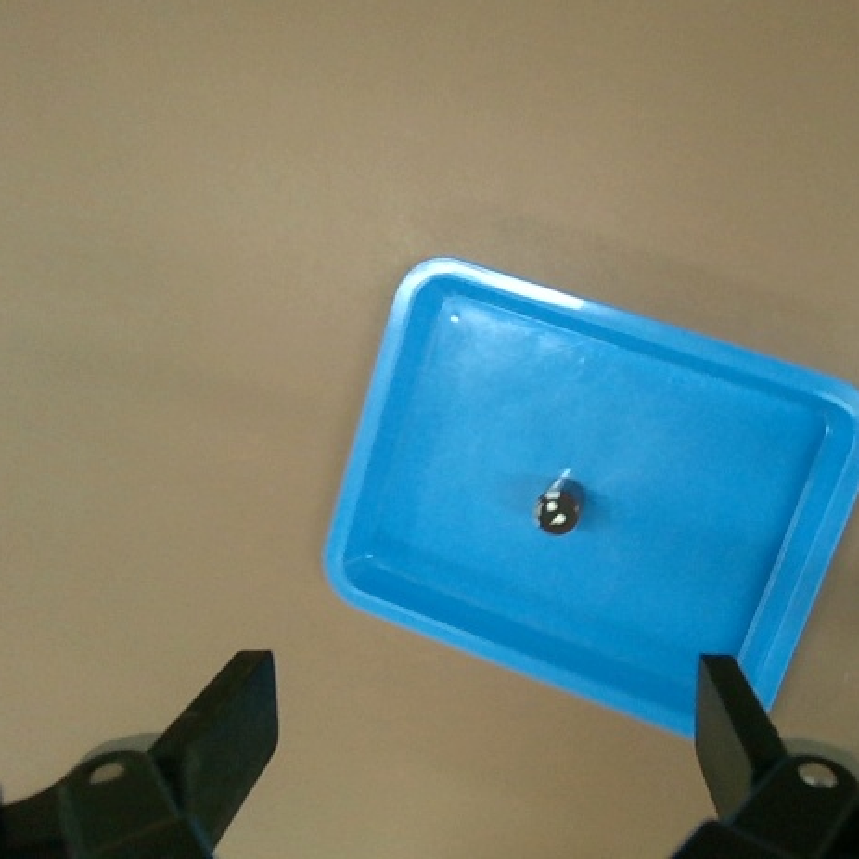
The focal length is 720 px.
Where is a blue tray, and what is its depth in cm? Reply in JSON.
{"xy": [717, 455], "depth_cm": 50.3}
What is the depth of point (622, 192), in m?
0.495
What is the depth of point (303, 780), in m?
0.591
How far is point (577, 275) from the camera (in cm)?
50.6
